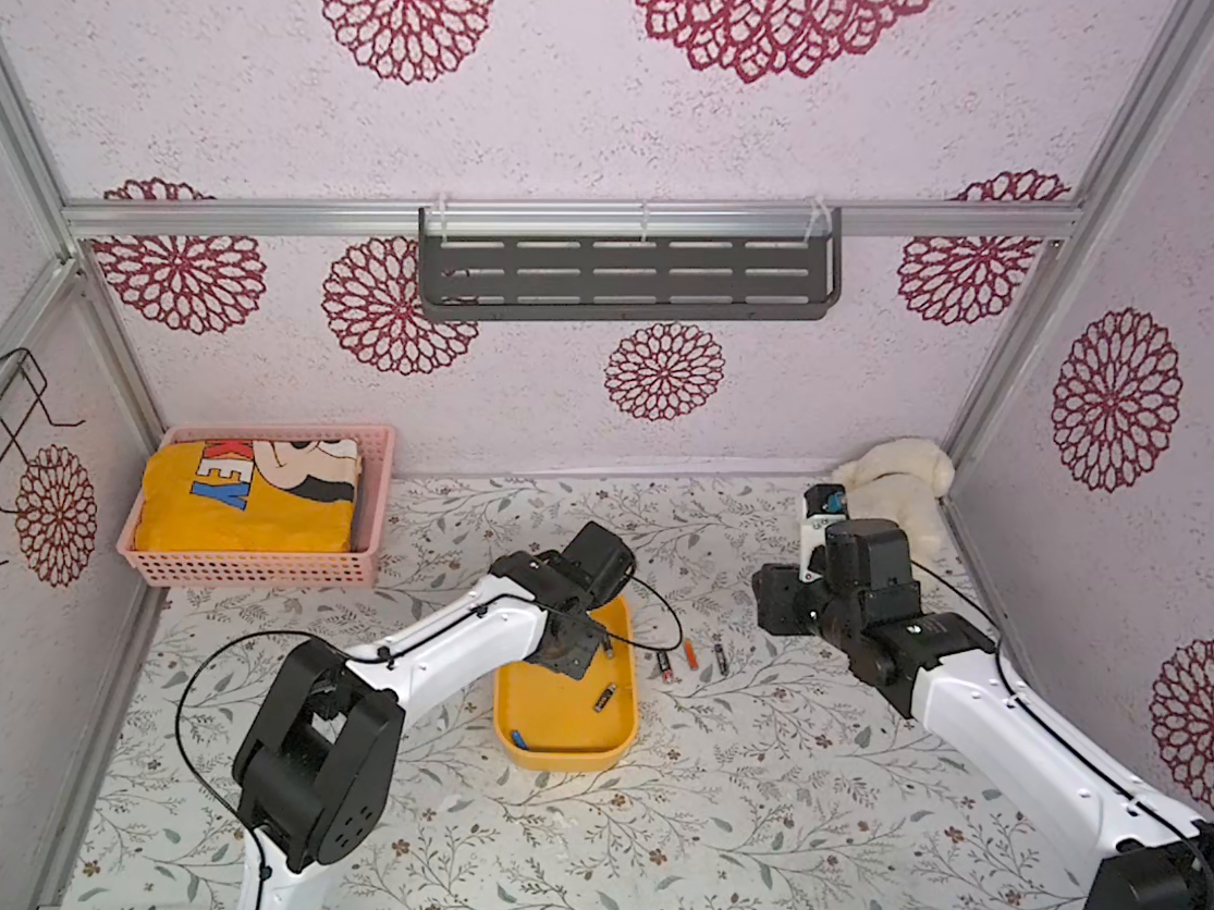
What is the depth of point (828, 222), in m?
0.937
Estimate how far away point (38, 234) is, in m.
0.934
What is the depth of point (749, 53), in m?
0.835
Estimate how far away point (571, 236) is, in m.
0.952
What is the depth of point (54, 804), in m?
0.967
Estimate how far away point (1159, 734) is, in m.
0.875
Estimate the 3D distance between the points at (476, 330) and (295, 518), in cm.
35.5
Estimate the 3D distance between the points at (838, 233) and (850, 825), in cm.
66.9
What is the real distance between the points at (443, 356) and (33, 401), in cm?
50.1
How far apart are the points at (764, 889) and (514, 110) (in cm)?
87.5
